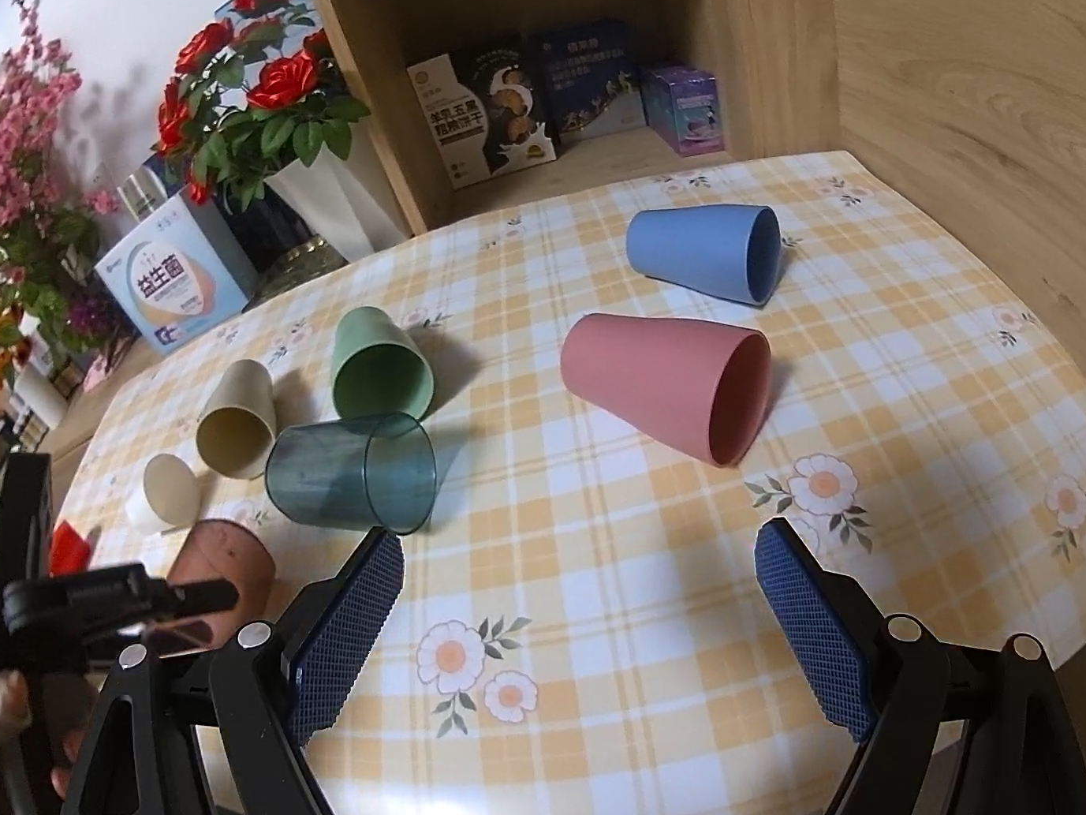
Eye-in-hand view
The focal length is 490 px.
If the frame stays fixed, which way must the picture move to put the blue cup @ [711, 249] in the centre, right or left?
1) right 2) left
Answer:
2
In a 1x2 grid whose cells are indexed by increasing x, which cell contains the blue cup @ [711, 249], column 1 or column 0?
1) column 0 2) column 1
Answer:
2
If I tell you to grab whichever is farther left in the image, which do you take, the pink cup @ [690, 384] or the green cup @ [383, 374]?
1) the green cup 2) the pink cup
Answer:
1
